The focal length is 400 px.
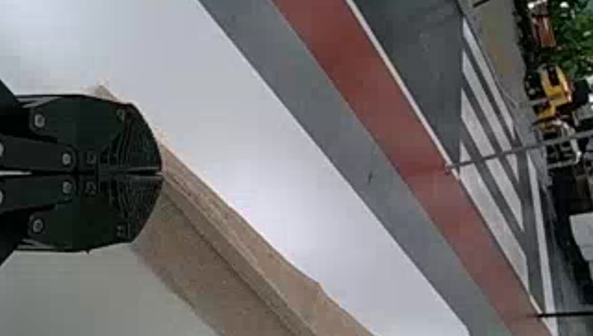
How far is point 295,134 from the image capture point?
647 millimetres

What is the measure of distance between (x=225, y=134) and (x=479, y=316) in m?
3.594

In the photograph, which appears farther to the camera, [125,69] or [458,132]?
[458,132]

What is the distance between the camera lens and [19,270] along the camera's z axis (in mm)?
320

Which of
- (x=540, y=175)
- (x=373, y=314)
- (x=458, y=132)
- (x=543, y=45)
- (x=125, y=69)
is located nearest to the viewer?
(x=125, y=69)

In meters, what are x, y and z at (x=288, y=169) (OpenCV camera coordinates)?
(-0.013, 0.003, 0.613)

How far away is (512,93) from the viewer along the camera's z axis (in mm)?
7395

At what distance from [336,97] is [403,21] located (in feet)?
6.027

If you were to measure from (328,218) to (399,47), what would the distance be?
3232mm

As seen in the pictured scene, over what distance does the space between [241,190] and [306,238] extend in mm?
140

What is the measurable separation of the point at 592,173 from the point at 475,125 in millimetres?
5146

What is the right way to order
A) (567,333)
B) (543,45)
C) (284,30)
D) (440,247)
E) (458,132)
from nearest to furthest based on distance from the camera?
(284,30)
(440,247)
(458,132)
(567,333)
(543,45)

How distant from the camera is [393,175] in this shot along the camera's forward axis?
109.75 inches

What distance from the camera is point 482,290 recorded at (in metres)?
3.649

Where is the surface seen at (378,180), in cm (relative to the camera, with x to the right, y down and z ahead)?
(53.3, 8.4, 260.2)

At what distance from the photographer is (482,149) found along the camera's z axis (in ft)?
16.115

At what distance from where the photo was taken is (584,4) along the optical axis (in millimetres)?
9830

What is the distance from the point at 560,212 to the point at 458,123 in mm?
5325

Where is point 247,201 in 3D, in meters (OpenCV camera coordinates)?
(-0.065, 0.044, 0.532)

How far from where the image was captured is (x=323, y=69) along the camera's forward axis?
2.412m

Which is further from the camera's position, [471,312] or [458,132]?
[458,132]

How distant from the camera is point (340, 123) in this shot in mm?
2391

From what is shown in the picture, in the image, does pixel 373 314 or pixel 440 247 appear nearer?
pixel 373 314
